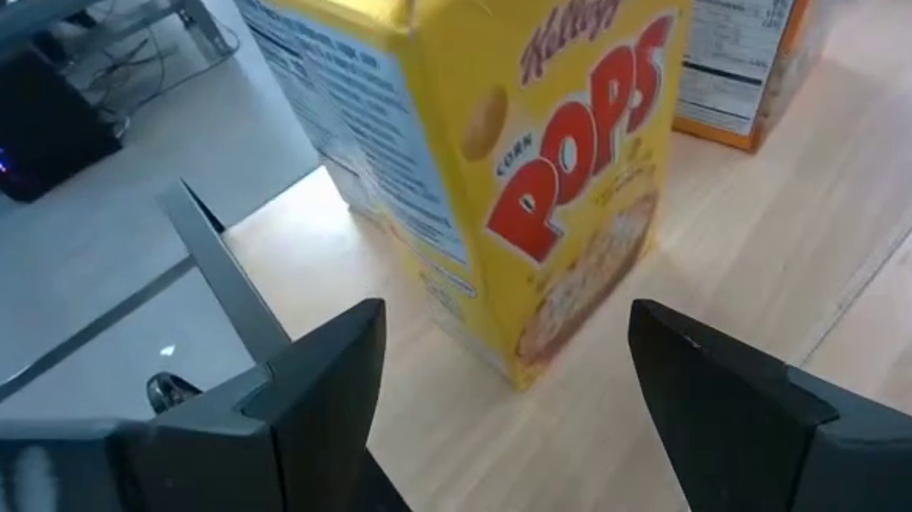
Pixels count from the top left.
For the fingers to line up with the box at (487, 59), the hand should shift 0.3 inches left.
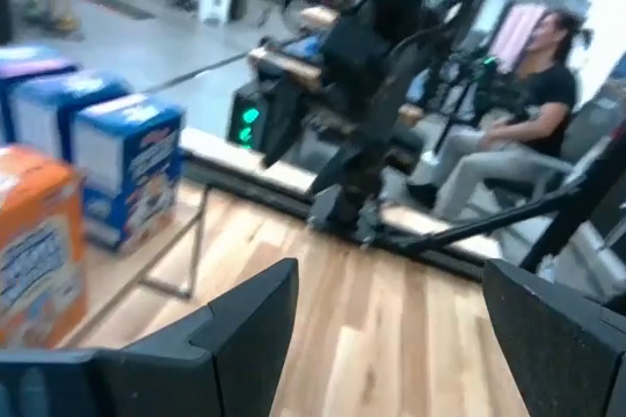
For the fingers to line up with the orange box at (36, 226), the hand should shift 7.3 inches left.
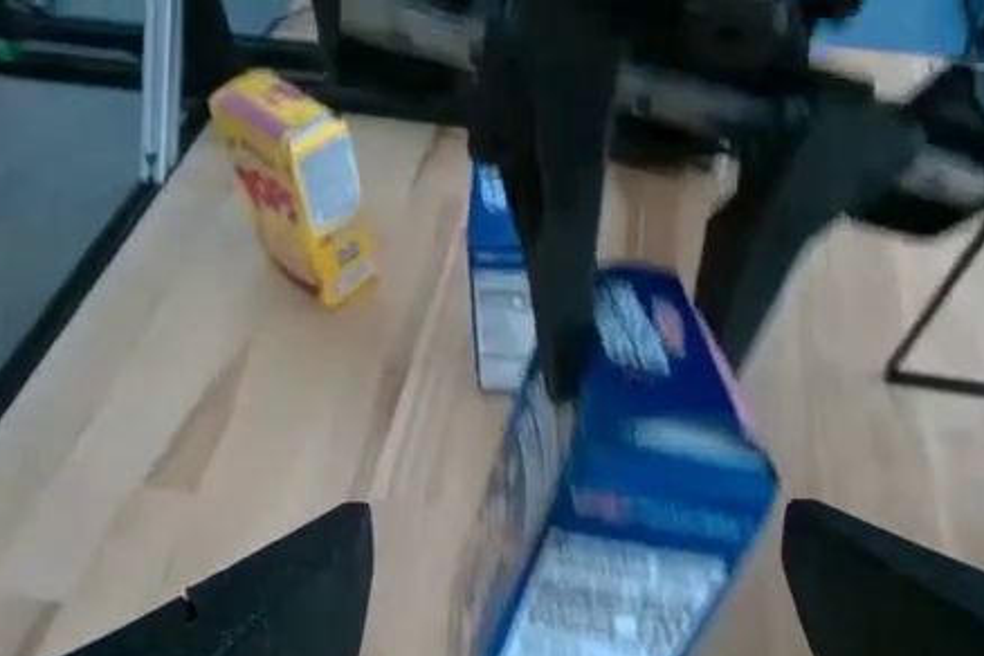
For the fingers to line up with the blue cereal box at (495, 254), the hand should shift 0.8 inches left.
